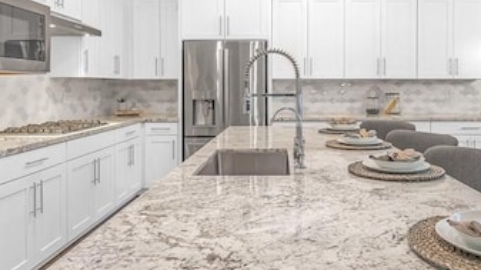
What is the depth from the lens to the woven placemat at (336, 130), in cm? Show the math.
Opposite edges: (318, 130), (357, 131)
Real size parallel to the image plane ≈ 25.6 cm
Apparent size = sqrt((357 - 318)^2 + (131 - 130)^2) = 39 px
Focal length ≈ 440 px
Distance from the camera = focal length * real size / apparent size = 440 * 25.6 / 39 = 288.8 cm
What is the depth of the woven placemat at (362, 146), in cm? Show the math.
Opposite edges: (324, 143), (391, 146)
Real size parallel to the image plane ≈ 32.1 cm
Apparent size = sqrt((391 - 324)^2 + (146 - 143)^2) = 67 px
Distance from the camera = focal length * real size / apparent size = 440 * 32.1 / 67 = 210.8 cm
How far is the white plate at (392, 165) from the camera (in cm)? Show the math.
Opposite edges: (363, 165), (431, 166)
Real size parallel to the image plane ≈ 22.1 cm
Apparent size = sqrt((431 - 363)^2 + (166 - 165)^2) = 68 px
Distance from the camera = focal length * real size / apparent size = 440 * 22.1 / 68 = 143.0 cm
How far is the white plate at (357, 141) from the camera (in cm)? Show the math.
Opposite edges: (337, 141), (384, 142)
Real size parallel to the image plane ≈ 23.1 cm
Apparent size = sqrt((384 - 337)^2 + (142 - 141)^2) = 47 px
Distance from the camera = focal length * real size / apparent size = 440 * 23.1 / 47 = 216.3 cm
